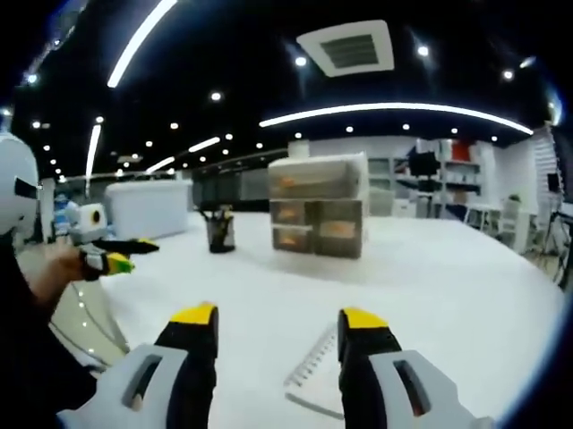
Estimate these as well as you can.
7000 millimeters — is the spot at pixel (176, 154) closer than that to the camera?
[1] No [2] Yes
2
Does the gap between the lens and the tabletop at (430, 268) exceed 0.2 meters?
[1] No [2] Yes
2
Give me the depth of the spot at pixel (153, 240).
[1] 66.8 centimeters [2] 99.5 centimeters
1
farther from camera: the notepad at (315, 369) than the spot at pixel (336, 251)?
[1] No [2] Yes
1
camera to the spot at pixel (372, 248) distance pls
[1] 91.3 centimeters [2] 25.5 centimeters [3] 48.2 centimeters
3
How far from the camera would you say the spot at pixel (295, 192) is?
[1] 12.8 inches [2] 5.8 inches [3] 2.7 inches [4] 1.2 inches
1
